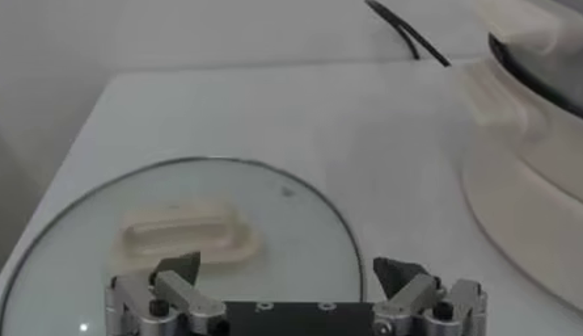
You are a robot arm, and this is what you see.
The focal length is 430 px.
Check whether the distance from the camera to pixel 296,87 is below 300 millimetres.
No.

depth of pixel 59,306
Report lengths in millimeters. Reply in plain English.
Somewhere near 312 millimetres.

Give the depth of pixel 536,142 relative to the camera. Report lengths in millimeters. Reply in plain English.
Roughly 293 millimetres.

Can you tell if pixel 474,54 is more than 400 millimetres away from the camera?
Yes.

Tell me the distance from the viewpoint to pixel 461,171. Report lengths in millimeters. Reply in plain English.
The depth is 448 millimetres.

